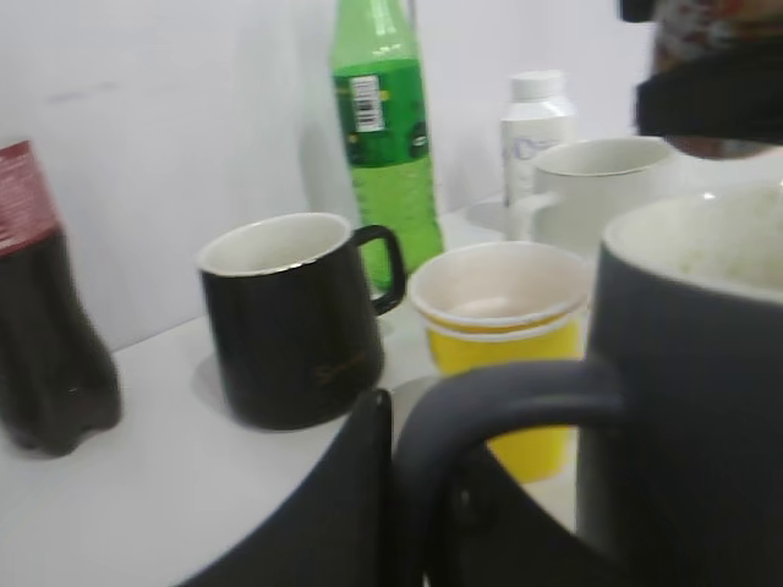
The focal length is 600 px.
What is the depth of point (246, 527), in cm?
25.5
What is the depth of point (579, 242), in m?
0.354
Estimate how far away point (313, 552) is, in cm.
6.7
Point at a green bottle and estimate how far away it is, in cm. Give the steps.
Position in the image: (385, 136)
Edges: (344, 139), (426, 129)
Apparent span = √((426 − 344)² + (139 − 129)²) = 83 px
Physical span ≈ 5.5 cm
Distance = focal length × physical span / apparent span = 600 × 5.5 / 83 = 39.8 cm
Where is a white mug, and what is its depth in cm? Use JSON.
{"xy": [600, 201], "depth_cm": 34.0}
